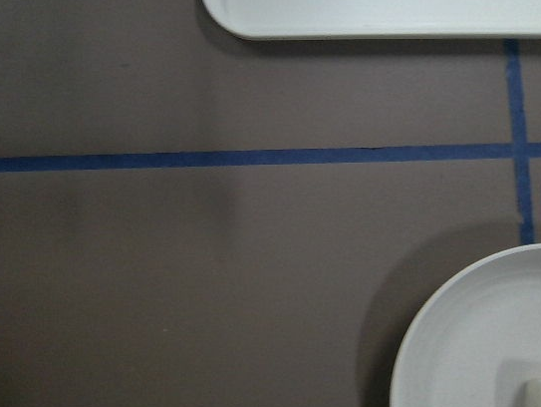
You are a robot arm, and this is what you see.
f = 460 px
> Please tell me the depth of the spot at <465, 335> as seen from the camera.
Around 11.6 inches
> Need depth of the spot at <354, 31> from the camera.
Around 12.0 inches
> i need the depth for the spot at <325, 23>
Around 12.0 inches
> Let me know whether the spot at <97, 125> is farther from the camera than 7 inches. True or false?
True
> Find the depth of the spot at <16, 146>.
Around 12.0 inches
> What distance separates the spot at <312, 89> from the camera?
Around 12.1 inches
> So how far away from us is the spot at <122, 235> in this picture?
Around 11.9 inches
